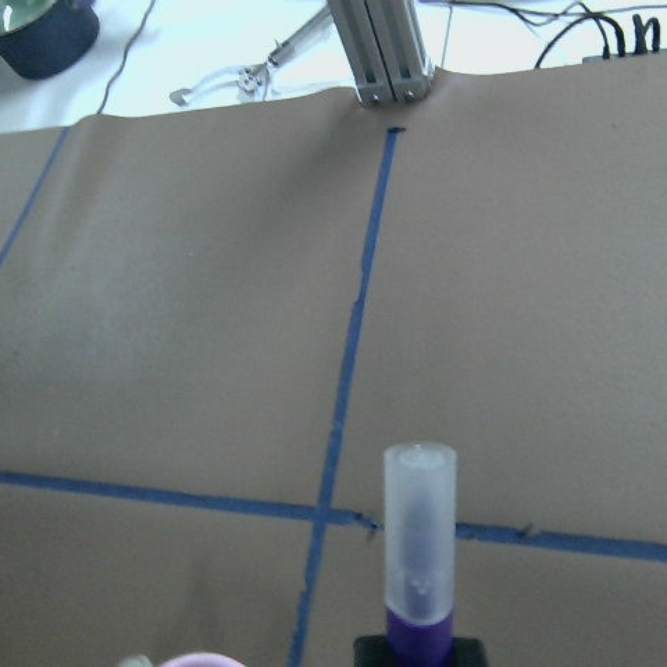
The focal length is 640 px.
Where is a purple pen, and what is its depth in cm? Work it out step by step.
Location: (420, 556)
Edges: (384, 555), (455, 555)
Span in pixels = 455 - 384 = 71 px
True span ≈ 1.7 cm
Depth = focal length × true span / span in pixels = 640 × 1.7 / 71 = 15.3 cm
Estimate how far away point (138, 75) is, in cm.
93.5
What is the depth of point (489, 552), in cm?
37.8
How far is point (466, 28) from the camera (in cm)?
77.5
